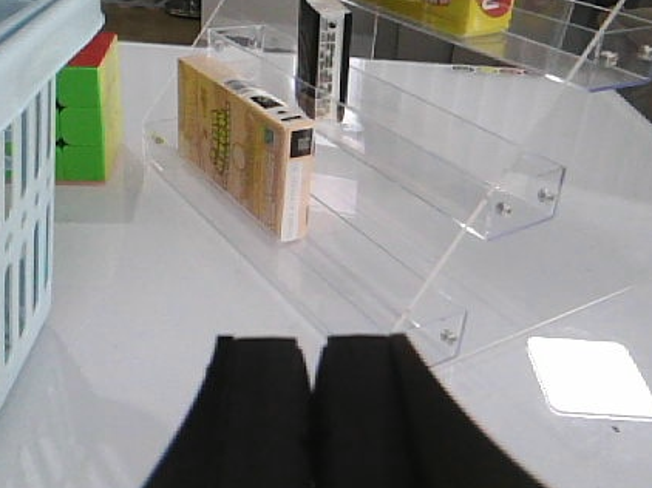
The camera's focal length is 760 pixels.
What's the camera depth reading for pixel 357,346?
Roughly 11.1 cm.

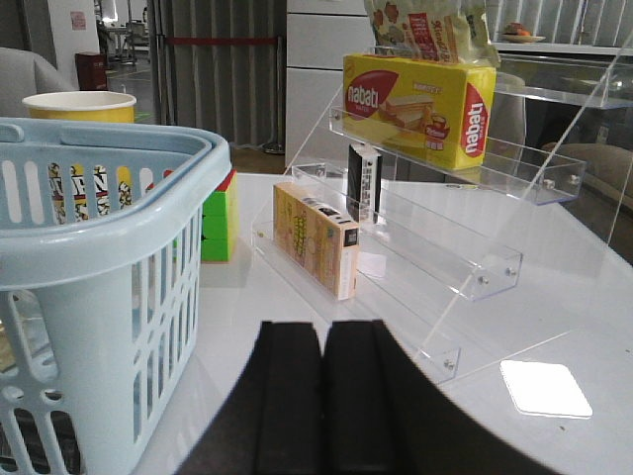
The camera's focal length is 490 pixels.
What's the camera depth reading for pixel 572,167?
Roughly 38.1 cm.

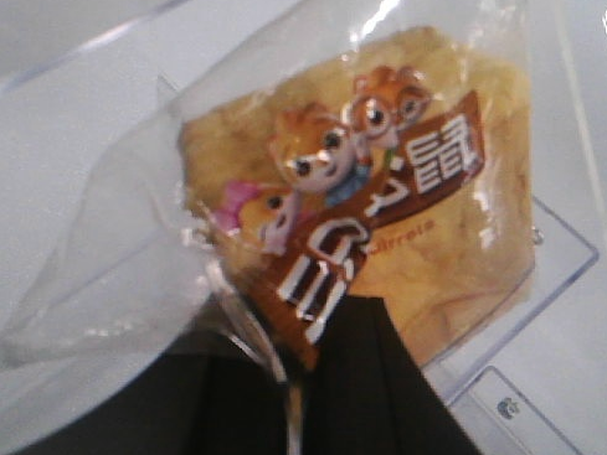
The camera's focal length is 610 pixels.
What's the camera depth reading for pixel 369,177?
Roughly 11.3 cm.

